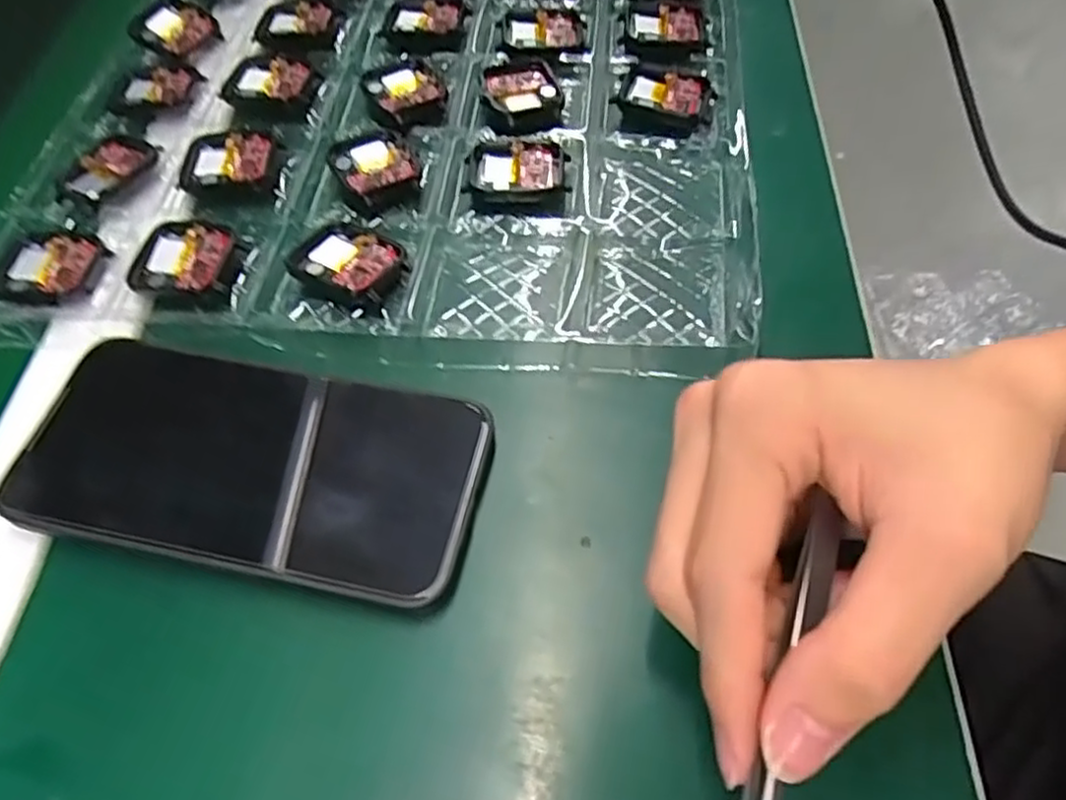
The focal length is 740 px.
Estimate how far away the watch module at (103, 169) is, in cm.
36.0
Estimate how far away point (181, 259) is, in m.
0.312
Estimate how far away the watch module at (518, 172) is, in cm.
34.2
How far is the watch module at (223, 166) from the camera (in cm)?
35.1
